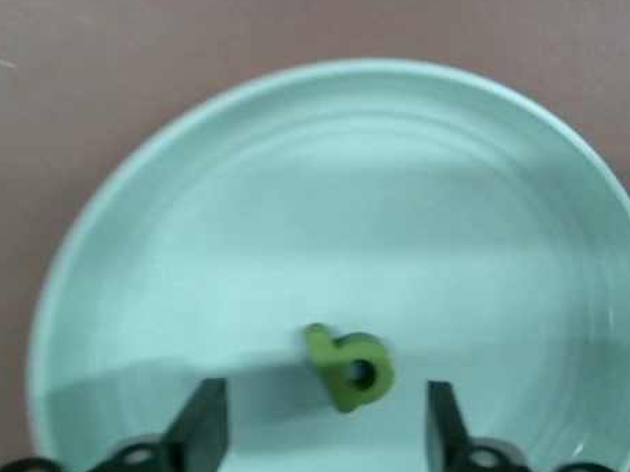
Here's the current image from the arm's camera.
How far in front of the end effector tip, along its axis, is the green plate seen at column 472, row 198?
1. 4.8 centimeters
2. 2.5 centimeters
2
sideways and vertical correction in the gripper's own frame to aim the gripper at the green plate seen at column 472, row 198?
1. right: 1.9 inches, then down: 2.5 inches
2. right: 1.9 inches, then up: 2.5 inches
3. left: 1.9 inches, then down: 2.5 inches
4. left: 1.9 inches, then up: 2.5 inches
2
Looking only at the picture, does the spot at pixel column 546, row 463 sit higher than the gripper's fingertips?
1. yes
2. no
2
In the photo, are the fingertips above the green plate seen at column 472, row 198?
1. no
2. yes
1
